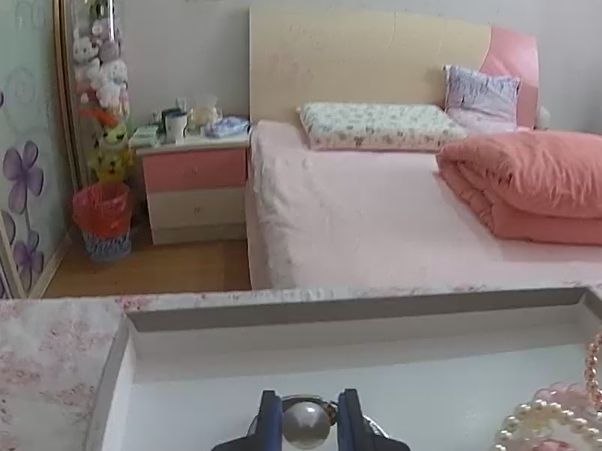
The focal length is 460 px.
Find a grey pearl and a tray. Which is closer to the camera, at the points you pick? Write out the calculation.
Grey pearl: pixel (305, 420), depth ≈ 12.7 cm
Tray: pixel (437, 367), depth ≈ 27.1 cm
Comparison: 12.7 < 27.1
Closer: grey pearl
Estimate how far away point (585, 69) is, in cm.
209.7
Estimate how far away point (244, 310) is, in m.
0.269
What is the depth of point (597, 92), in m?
2.179
